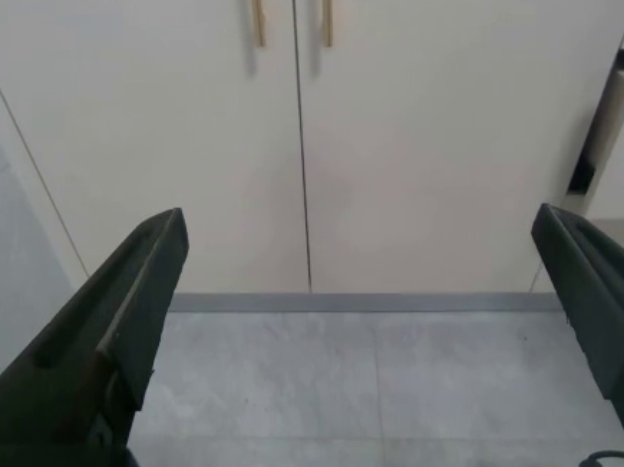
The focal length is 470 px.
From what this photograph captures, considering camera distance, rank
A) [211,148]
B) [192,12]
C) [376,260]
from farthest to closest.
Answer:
[376,260], [211,148], [192,12]

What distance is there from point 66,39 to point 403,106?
0.45 meters

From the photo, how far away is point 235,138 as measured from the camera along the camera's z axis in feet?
2.25

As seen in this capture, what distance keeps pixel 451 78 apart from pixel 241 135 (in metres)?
0.30

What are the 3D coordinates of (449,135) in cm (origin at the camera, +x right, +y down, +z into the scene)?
(20.2, -14.4, 67.6)

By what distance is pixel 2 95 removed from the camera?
0.64 meters

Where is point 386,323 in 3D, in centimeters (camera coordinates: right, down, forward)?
(15.7, 18.8, 97.1)

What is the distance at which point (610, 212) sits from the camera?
76.4cm

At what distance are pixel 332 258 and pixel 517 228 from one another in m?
0.32

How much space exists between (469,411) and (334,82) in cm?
60.5

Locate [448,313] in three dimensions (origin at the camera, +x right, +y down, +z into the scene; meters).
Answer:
(0.292, 0.170, 0.984)

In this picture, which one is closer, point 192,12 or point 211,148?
point 192,12

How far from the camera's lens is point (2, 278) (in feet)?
2.26

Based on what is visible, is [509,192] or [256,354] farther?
[256,354]

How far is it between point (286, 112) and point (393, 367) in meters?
0.52

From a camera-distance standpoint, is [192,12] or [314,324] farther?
[314,324]

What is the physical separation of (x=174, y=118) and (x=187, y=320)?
48.2 centimetres

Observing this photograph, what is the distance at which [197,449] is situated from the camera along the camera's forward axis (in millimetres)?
770

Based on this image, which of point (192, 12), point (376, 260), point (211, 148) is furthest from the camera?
point (376, 260)

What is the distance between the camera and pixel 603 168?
0.68m

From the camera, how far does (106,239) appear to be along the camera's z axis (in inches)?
31.90

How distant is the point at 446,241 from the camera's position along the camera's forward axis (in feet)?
2.65

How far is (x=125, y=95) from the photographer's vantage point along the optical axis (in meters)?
0.65
